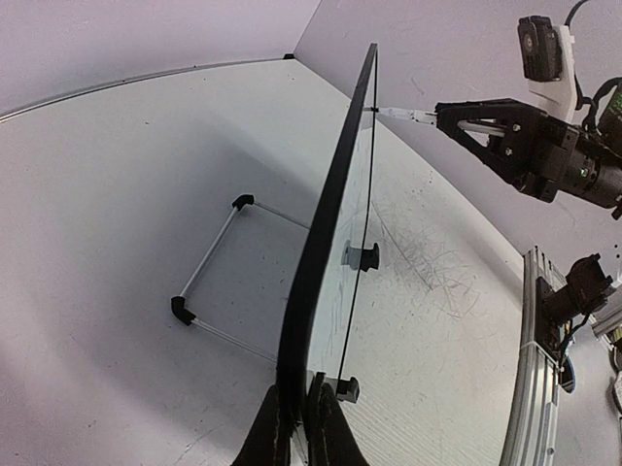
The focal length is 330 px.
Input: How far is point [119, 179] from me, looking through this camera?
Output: Point [119, 179] is at a depth of 31.0 cm.
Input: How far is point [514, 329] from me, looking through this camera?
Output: Point [514, 329] is at a depth of 44.8 cm.
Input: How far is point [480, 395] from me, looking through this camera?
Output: Point [480, 395] is at a depth of 33.3 cm.
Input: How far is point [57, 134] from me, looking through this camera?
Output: Point [57, 134] is at a depth of 30.6 cm.
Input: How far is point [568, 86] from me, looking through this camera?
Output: Point [568, 86] is at a depth of 18.3 cm.
